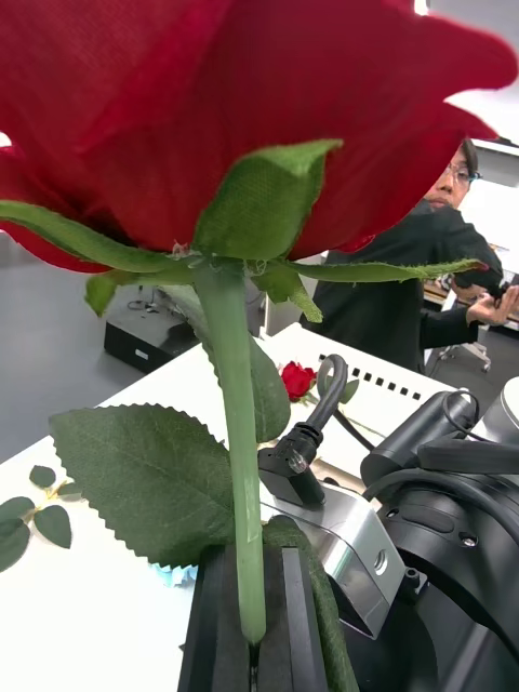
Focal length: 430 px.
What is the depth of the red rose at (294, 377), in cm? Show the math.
Real span: about 6.3 cm
Endpoints: (284, 367), (308, 391)
Span in the image = sqrt((308 - 284)^2 + (391 - 367)^2) = 34 px
Distance from the camera = focal length * real span / span in the image = 430 * 6.3 / 34 = 79.7 cm
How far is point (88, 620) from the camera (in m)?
0.383
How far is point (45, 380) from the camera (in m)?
2.049
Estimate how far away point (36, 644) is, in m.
0.355
